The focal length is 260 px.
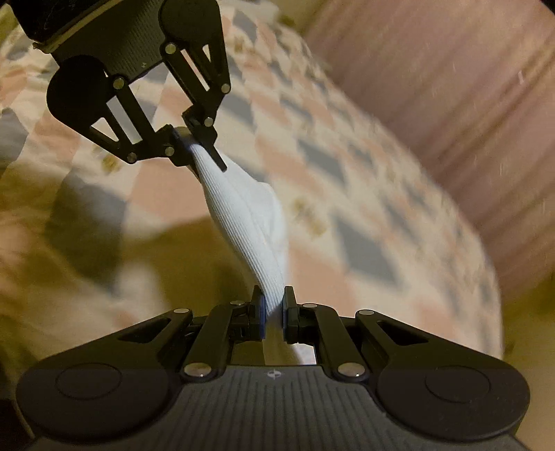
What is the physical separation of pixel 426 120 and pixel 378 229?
1.369m

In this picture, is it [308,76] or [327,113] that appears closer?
[327,113]

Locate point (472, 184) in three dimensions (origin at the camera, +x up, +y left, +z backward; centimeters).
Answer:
(33.9, -128.7, -133.0)

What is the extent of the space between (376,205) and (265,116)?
0.375m

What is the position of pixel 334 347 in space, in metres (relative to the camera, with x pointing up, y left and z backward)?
(-0.031, -0.016, -0.067)

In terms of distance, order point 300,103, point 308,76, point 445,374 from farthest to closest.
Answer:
point 308,76 → point 300,103 → point 445,374

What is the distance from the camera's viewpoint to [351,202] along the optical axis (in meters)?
0.579

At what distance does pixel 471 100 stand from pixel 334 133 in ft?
4.004

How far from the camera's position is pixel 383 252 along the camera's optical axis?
511 mm

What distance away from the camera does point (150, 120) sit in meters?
0.409

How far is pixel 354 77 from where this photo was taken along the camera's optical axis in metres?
1.600

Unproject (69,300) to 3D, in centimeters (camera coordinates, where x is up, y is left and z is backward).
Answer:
(-6.9, 22.4, -20.7)

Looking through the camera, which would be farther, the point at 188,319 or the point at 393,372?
the point at 188,319

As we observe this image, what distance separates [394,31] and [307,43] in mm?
734

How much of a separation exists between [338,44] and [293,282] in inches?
78.05

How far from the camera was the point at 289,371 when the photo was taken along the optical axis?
0.058 m

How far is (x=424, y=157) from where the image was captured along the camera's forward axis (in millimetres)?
1499

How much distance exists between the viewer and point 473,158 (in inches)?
50.03

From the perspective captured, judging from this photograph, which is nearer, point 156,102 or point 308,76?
point 156,102

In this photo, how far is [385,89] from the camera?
150.3cm

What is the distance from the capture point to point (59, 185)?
0.262 metres

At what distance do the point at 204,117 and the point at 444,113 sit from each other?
1759 millimetres

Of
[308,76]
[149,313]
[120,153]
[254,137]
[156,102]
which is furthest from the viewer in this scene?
[308,76]
